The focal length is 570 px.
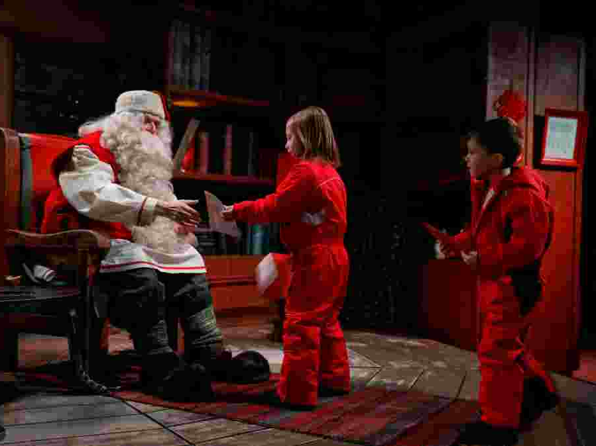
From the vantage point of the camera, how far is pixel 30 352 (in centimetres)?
284

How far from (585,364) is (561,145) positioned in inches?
49.6

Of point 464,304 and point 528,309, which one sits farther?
point 464,304

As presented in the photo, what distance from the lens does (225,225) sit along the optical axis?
2.13 metres

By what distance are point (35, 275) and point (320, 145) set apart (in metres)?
1.24

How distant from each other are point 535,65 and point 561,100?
0.81 feet

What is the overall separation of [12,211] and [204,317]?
0.86 metres

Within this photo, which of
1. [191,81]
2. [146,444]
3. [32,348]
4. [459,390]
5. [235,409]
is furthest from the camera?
[191,81]

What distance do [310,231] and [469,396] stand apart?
890mm

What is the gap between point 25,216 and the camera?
2235mm

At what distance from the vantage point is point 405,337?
3502 mm

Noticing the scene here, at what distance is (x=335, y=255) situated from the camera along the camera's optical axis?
205cm

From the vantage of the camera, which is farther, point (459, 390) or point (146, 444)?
point (459, 390)

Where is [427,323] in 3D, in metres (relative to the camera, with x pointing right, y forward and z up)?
(0.82, 3.62, -0.64)

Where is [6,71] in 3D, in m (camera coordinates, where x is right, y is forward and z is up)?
(-1.76, 3.40, 0.92)

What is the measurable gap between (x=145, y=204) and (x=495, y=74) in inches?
82.3

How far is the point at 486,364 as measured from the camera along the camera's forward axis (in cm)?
169

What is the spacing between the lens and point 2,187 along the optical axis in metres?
2.18

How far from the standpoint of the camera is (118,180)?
91.4 inches

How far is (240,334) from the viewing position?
3.47 meters

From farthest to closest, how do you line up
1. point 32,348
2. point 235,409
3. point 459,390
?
1. point 32,348
2. point 459,390
3. point 235,409

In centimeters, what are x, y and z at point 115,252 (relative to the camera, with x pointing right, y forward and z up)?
(-69, 215, -11)

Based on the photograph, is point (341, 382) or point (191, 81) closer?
point (341, 382)
